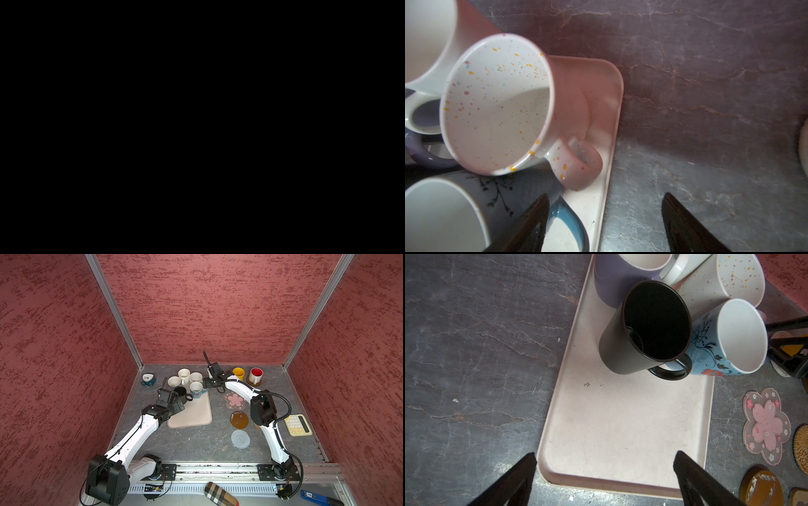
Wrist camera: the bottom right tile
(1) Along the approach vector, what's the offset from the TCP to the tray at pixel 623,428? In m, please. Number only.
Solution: 0.105
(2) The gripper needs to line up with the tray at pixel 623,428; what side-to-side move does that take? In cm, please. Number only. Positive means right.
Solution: 3.1
